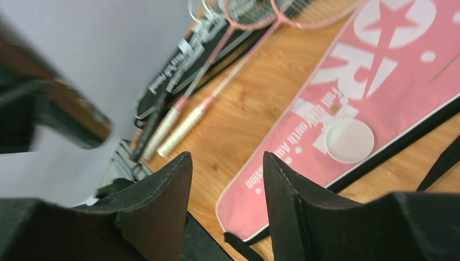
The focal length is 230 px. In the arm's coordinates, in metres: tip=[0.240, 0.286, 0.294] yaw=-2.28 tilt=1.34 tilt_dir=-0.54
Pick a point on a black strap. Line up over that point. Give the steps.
Black strap: at (449, 157)
Where the gripper would land: (328, 198)
Gap right in the picture ≈ 0.147 m
Gap up in the picture ≈ 0.039 m
Picture right, in the arm's axes = (cos(yaw), sin(yaw)) = (cos(-2.28), sin(-2.28)) = (-0.651, -0.759)
Picture up, in the arm's axes = (-sin(yaw), cos(yaw)) = (0.759, -0.651)
Move = gap right * picture right + gap up * picture up = 0.147 * (-0.651, -0.759) + 0.039 * (0.759, -0.651) = (-0.066, -0.137) m
Target = tip + move = (0.240, 0.286) + (-0.066, -0.137) = (0.174, 0.149) m
Length of the move = sqrt((-0.066)^2 + (-0.137)^2) = 0.152 m
Lined up before moving (within 0.02 m)? 0.152 >= 0.02, so no
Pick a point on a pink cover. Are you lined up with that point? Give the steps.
Pink cover: at (384, 78)
Where the gripper would land: (328, 198)
Gap right in the picture ≈ 0.109 m
Gap up in the picture ≈ 0.162 m
Picture right, in the arm's axes = (cos(yaw), sin(yaw)) = (cos(-2.28), sin(-2.28)) = (-0.651, -0.759)
Picture up, in the arm's axes = (-sin(yaw), cos(yaw)) = (0.759, -0.651)
Move = gap right * picture right + gap up * picture up = 0.109 * (-0.651, -0.759) + 0.162 * (0.759, -0.651) = (0.052, -0.188) m
Target = tip + move = (0.240, 0.286) + (0.052, -0.188) = (0.292, 0.098) m
Length of the move = sqrt(0.052^2 + (-0.188)^2) = 0.195 m
Lined up (within 0.02 m)? 0.195 >= 0.02, so no
